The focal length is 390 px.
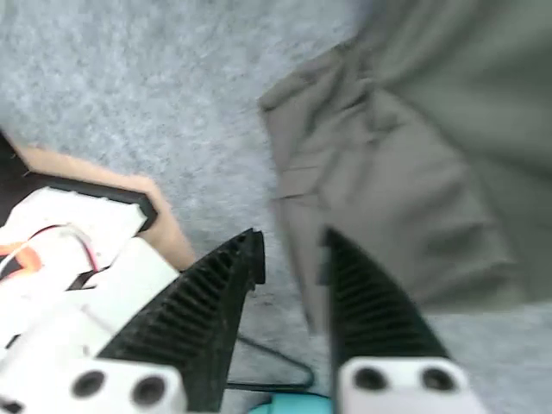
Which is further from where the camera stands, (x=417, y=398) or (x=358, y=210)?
(x=358, y=210)

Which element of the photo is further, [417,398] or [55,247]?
[55,247]

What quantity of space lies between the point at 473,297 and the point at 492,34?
0.12 m

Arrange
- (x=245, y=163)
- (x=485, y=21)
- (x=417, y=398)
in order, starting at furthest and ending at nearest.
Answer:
(x=245, y=163) → (x=485, y=21) → (x=417, y=398)

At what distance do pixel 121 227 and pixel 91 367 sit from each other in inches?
4.58

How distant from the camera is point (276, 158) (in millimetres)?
170

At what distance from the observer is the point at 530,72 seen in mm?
139

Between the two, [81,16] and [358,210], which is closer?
[81,16]

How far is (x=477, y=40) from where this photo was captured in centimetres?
13.6

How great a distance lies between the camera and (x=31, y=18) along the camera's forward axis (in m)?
0.15

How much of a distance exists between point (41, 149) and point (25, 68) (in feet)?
0.13

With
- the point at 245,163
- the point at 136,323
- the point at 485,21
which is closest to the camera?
the point at 136,323

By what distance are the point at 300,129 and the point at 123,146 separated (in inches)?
3.16

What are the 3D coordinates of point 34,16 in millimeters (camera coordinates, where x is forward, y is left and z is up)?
(151, 92, 71)

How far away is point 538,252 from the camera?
0.582 feet

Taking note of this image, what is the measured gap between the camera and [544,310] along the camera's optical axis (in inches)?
7.69

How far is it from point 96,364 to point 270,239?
0.400ft

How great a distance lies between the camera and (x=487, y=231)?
0.575 ft

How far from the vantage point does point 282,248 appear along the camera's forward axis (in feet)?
0.64

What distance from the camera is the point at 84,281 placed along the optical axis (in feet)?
0.65

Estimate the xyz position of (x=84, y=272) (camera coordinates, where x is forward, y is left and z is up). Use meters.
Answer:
(0.197, 0.094, -0.036)

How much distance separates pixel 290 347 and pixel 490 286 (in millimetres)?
115

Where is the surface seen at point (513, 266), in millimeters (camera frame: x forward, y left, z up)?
(184, -113, -31)
